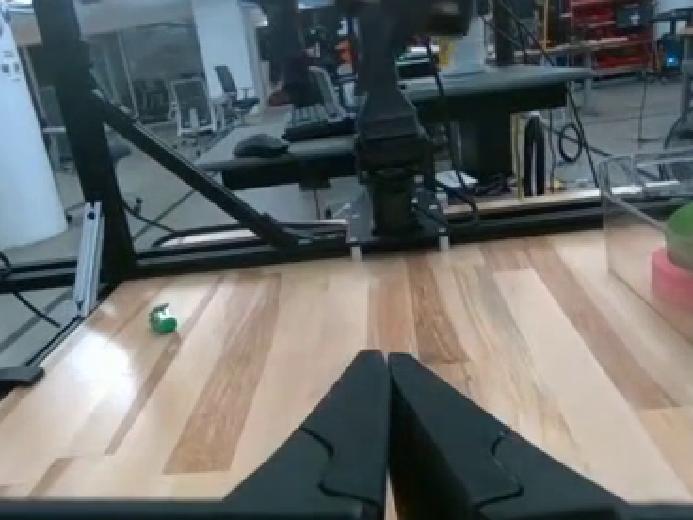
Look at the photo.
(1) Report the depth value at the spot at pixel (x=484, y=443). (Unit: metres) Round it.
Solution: About 0.07 m.
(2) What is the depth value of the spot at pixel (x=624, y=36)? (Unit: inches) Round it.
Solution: About 190 in.
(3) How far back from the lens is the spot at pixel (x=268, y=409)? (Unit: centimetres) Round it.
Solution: About 45 cm.
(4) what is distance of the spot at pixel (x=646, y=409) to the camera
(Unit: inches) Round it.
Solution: About 16 in.
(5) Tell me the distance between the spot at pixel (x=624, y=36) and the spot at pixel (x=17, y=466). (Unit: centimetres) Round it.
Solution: About 536 cm.
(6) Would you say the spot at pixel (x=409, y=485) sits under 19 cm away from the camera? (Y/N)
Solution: Y.
